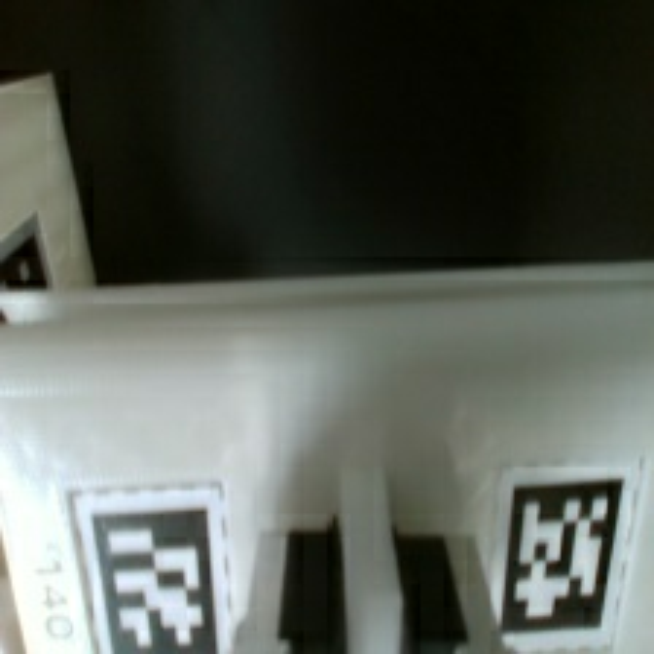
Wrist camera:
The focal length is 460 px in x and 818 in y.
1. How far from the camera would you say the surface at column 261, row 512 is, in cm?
7.9 cm
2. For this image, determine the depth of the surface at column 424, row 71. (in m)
0.124 m
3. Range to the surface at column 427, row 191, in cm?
13.1 cm
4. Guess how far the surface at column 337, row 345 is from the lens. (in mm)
73 mm
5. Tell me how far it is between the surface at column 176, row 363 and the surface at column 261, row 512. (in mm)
20 mm
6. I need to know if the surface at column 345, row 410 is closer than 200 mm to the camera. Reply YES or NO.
YES
